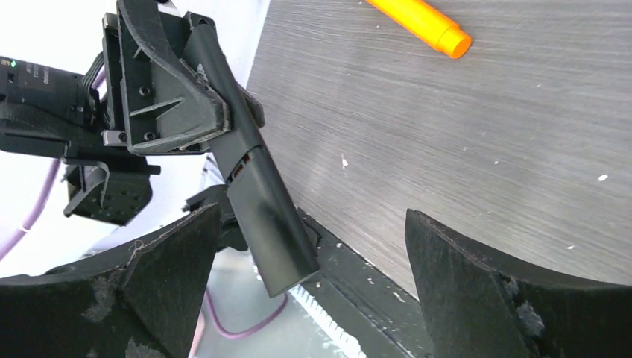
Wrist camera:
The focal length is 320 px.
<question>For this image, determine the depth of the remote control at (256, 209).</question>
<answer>0.158 m</answer>
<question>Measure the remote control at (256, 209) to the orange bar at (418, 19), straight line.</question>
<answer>0.307 m</answer>
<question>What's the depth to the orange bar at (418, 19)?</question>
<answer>0.352 m</answer>
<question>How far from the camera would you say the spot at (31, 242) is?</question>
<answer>0.321 m</answer>
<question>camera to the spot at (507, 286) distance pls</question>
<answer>0.070 m</answer>
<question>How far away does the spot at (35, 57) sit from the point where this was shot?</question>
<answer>0.498 m</answer>
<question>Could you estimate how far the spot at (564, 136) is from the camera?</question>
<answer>0.278 m</answer>
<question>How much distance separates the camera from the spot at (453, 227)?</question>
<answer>0.342 m</answer>
